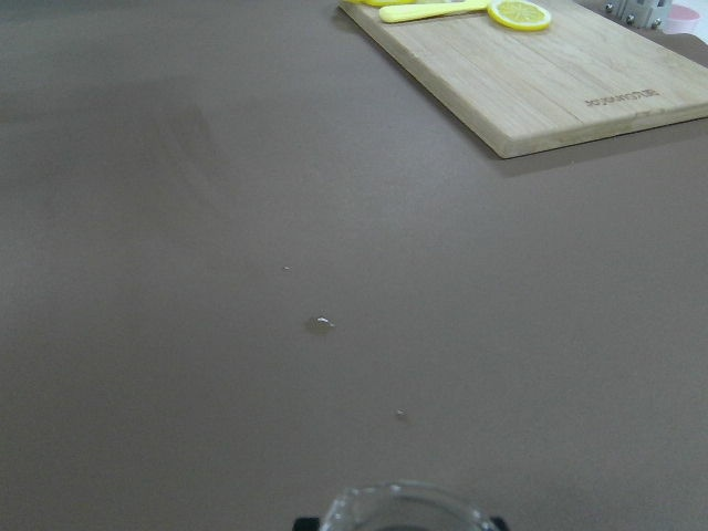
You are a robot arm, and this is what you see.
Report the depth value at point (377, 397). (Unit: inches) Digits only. 8.6
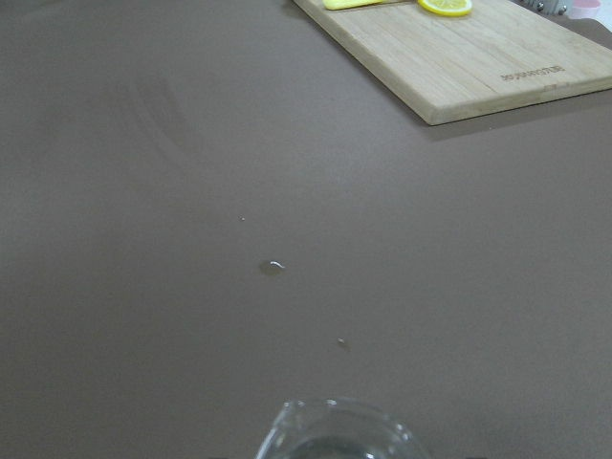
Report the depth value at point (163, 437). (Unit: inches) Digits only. 7.1
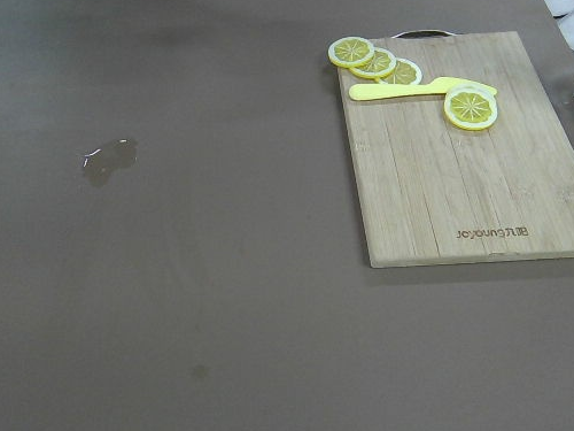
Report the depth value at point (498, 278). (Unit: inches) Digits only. 20.4
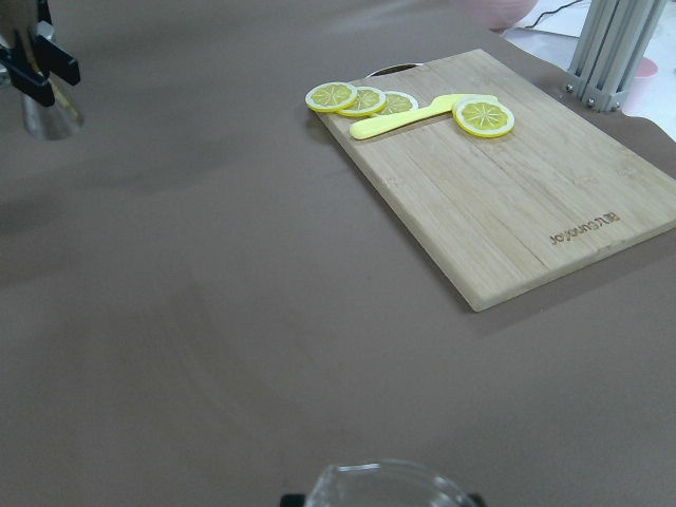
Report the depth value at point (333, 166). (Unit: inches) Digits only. 19.3
